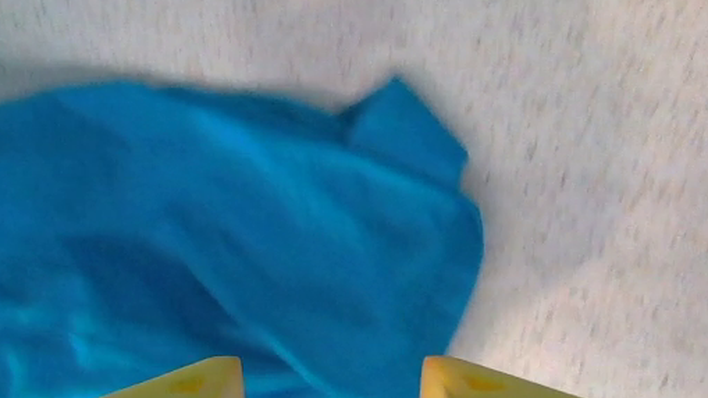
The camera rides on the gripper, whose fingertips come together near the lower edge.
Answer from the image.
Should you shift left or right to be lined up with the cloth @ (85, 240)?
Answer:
left
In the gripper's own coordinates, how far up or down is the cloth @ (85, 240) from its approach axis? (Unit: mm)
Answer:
109 down
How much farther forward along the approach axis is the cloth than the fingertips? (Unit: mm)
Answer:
218
